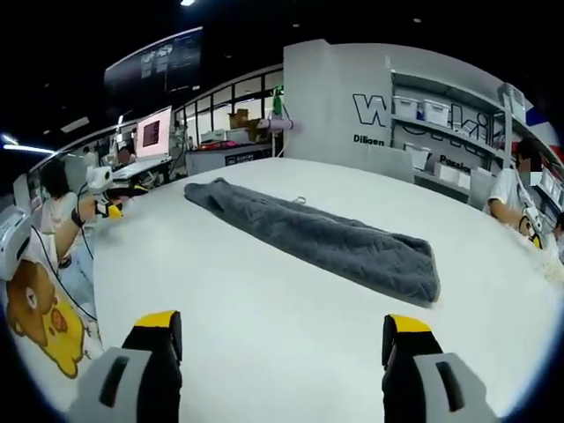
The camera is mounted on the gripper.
In this image, the depth of the spot at pixel (286, 375) is roughly 5 inches.
The Euclidean distance from the spot at pixel (413, 118) to the spot at pixel (343, 306) measures 84 inches.
In camera coordinates, the spot at pixel (361, 287) has a depth of 9 inches.
